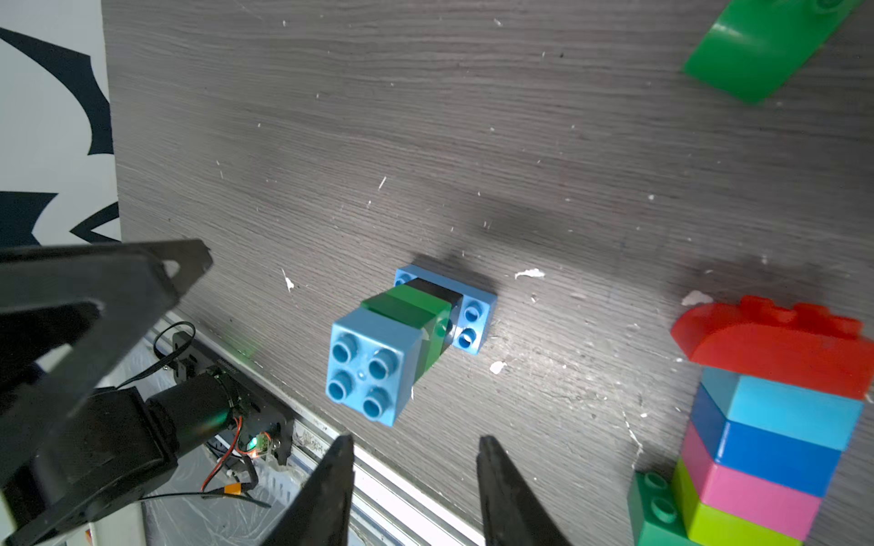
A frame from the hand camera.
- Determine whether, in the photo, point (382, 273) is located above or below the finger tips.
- Point (382, 273) appears above the finger tips in the photo.
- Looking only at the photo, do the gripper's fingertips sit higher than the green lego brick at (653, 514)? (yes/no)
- Yes.
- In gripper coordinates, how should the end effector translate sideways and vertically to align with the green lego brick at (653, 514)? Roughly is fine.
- Go 11 cm to the right and 7 cm down.
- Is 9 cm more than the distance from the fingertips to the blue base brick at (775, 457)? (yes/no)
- no
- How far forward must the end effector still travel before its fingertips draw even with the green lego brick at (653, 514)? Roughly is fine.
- 2 cm from the fingertips.
